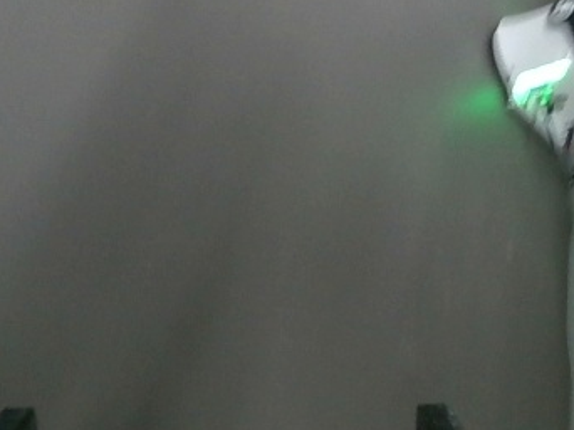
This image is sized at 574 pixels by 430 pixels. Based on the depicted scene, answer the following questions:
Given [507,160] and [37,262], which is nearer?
[37,262]

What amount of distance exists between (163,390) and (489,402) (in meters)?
0.43

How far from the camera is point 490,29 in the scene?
3.390 ft

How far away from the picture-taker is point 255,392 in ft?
1.68

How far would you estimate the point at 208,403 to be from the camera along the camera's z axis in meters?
0.48

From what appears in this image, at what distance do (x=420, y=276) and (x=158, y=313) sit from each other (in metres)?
0.34

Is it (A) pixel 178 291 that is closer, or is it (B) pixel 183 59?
(A) pixel 178 291

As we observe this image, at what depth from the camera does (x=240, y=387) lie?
0.50m

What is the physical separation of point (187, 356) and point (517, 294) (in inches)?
20.95

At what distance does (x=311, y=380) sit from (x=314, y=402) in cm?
1.8

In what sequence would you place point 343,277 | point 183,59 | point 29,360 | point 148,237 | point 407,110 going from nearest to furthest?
point 29,360 → point 148,237 → point 183,59 → point 343,277 → point 407,110

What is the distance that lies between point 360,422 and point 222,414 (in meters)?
0.15

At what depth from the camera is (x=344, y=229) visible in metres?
0.65

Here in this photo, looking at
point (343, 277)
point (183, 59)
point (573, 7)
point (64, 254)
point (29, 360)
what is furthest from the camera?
point (573, 7)

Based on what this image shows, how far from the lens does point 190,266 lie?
1.647 feet

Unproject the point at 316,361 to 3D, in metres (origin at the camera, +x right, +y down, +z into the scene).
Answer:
(0.025, 0.127, 0.568)

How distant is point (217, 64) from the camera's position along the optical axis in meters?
0.58

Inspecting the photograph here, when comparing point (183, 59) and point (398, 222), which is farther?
point (398, 222)

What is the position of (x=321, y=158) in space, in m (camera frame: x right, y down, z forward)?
(0.034, -0.056, 0.649)

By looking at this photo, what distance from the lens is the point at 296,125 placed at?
63.5cm

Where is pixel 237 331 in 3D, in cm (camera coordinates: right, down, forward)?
(-3.9, 9.2, 51.7)

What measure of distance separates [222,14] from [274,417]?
36.2 centimetres

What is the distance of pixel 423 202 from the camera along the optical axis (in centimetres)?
75.7
